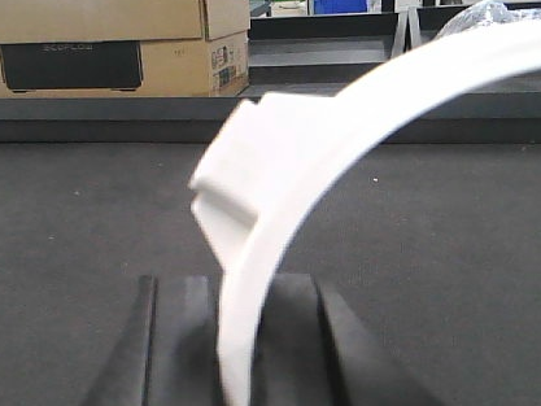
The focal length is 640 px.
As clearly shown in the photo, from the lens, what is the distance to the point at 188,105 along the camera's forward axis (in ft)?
3.108

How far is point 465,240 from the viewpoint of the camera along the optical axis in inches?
27.42

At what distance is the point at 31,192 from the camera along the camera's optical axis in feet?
2.887

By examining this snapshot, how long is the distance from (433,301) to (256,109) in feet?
1.774

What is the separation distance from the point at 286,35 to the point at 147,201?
86.4 centimetres

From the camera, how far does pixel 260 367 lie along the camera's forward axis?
8.8 centimetres

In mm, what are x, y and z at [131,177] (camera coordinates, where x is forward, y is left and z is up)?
(896, 196, 36)

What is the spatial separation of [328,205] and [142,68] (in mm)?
387

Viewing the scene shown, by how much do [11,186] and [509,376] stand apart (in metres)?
0.690

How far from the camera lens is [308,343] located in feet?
0.306

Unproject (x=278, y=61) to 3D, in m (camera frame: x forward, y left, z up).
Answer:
(1.359, -0.018, 0.304)

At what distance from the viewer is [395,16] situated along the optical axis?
62.86 inches

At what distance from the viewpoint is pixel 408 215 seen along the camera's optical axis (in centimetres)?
74.9

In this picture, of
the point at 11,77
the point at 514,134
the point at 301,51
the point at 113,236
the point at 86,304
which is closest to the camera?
the point at 86,304

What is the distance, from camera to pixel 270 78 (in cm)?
121.0

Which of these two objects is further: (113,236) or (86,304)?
(113,236)

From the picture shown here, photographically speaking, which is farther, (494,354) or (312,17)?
(312,17)

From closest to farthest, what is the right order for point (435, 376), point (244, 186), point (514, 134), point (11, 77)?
point (244, 186) < point (435, 376) < point (514, 134) < point (11, 77)

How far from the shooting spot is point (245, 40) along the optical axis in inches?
43.74

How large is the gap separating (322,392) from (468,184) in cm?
75.8

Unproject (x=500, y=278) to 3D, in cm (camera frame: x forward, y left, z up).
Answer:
(63.8, -21.9, -7.1)
